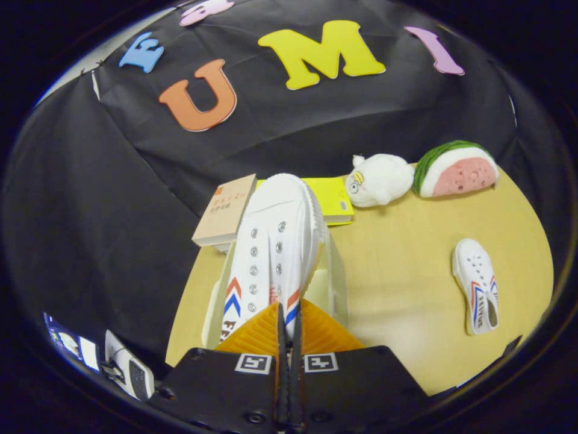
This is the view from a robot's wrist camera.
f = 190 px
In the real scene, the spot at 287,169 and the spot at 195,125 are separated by 40cm, point to point.
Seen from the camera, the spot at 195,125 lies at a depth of 56cm.
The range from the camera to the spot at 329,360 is 6cm.
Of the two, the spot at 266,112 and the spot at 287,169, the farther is the spot at 287,169.
